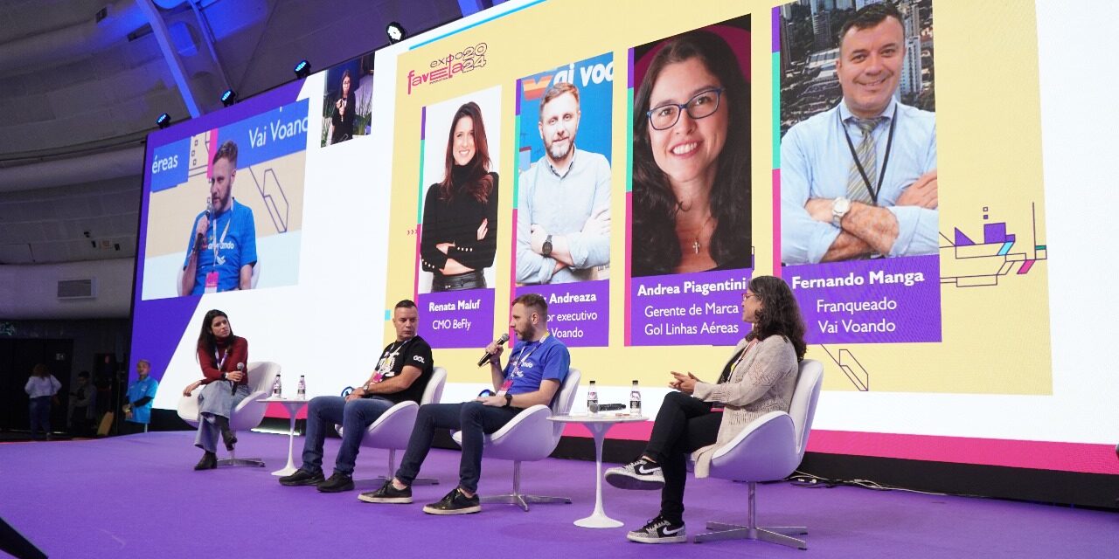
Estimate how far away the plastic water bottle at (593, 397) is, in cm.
369.5
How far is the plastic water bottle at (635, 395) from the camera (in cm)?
364.6
